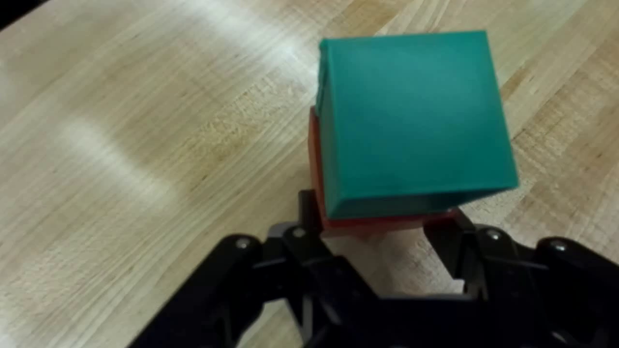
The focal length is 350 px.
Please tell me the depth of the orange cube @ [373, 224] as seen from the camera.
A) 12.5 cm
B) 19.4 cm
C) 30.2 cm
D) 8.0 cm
A

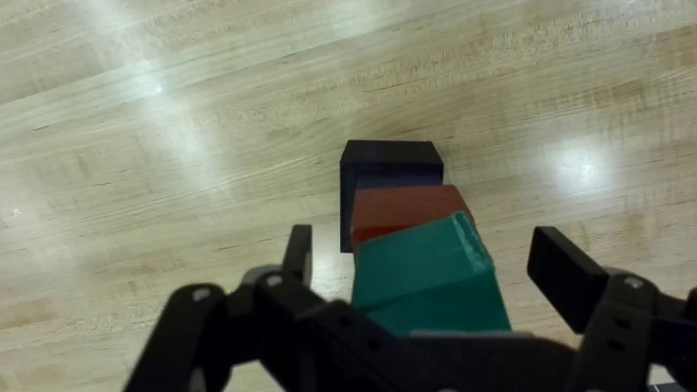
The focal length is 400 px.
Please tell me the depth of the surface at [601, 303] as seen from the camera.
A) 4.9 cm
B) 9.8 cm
B

